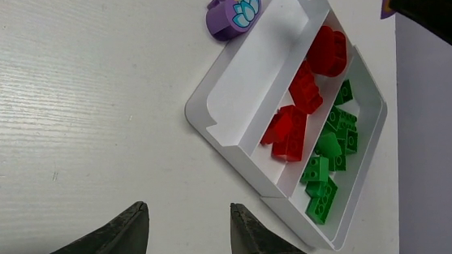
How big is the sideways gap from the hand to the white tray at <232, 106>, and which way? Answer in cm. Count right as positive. +4.1
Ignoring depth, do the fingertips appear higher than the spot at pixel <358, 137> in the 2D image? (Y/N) N
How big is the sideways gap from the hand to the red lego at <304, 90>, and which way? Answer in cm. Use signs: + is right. +13.9
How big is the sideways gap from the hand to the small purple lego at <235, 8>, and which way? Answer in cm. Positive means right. +4.0
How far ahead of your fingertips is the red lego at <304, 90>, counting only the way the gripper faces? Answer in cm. 26.3
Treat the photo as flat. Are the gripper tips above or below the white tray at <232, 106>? below
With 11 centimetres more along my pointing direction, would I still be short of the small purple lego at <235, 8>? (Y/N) Y
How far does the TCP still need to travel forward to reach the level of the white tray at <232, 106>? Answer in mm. 206
